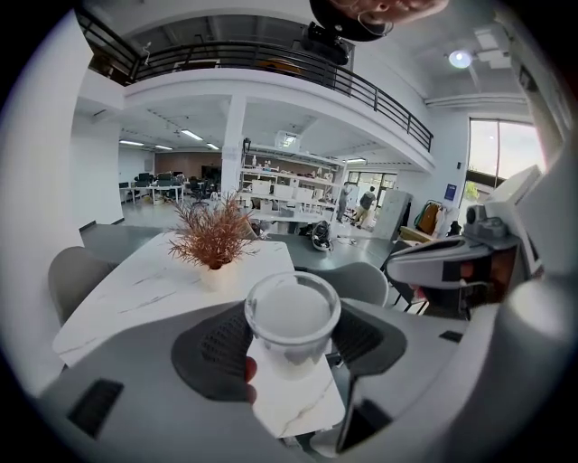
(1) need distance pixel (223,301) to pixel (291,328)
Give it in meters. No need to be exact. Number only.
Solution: 0.34
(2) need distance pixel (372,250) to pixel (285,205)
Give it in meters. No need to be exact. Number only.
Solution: 2.12
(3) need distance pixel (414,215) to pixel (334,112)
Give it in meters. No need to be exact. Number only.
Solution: 3.59
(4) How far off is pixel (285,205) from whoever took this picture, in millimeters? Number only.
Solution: 2594
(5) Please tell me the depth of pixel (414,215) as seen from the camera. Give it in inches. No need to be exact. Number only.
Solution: 126
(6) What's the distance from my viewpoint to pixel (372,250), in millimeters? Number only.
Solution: 2720
